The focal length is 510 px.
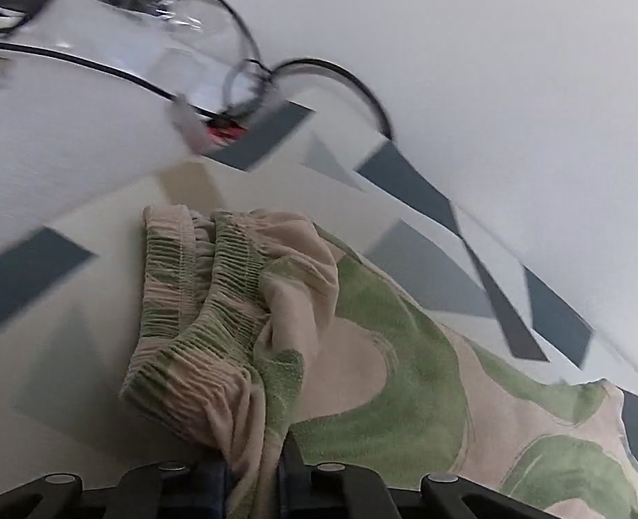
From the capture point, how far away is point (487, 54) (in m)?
0.436

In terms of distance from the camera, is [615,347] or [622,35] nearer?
[622,35]

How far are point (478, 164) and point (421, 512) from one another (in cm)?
43.9

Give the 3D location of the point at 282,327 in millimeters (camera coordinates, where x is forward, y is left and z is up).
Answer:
(158, 11, -21)

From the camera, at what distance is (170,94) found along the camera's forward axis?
1.139ft

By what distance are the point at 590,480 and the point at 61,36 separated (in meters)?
0.469

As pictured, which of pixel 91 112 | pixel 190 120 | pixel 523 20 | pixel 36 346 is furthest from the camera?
pixel 523 20

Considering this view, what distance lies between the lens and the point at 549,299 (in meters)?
0.464

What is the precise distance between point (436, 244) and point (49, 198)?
11.45 inches

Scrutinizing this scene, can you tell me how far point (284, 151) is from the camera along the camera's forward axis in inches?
15.64

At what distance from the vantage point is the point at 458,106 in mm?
465

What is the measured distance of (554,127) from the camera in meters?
0.444

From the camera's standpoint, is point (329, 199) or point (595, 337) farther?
point (595, 337)

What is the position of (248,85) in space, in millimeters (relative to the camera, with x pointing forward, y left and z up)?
(449, 60, 159)

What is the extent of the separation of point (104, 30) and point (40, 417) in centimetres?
34.4

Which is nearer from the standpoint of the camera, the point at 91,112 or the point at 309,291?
the point at 309,291

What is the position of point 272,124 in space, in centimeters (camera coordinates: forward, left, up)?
(41.5, 3.6, 11.1)

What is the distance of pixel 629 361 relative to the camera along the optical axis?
503 mm

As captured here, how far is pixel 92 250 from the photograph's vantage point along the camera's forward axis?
207 millimetres

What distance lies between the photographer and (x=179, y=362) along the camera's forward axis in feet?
0.453

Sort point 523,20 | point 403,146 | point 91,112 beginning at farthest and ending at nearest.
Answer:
1. point 403,146
2. point 523,20
3. point 91,112

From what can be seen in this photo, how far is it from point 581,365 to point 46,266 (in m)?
0.412
